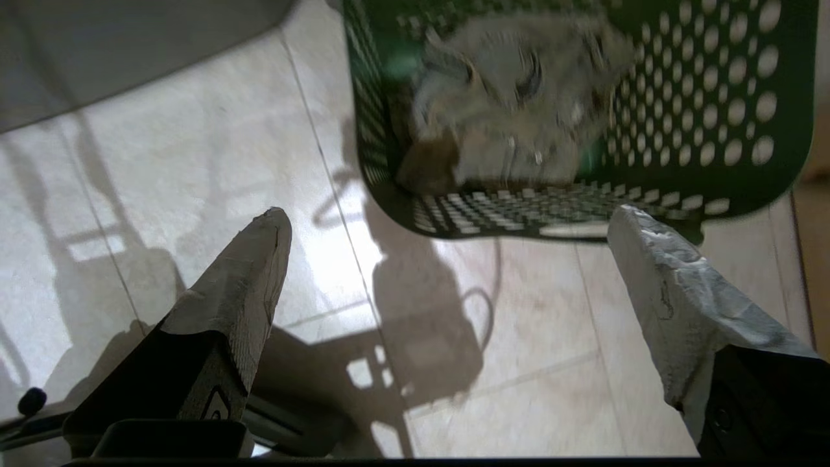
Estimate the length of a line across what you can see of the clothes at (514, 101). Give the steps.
Real size ≈ 27.1 cm
Edges: (410, 105), (611, 98)
Size in pixels = √((611 - 410)² + (105 - 98)²) = 201 px
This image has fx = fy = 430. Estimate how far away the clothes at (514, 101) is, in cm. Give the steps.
Depth = focal length · real size / size in pixels = 430 · 27.1 / 201 = 58.0 cm
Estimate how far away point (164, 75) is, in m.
0.576
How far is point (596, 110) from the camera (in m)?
0.583
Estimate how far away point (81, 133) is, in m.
0.582
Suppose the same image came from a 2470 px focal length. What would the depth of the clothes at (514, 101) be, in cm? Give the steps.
Depth = focal length · real size / size in pixels = 2470 · 27.1 / 201 = 333.0 cm
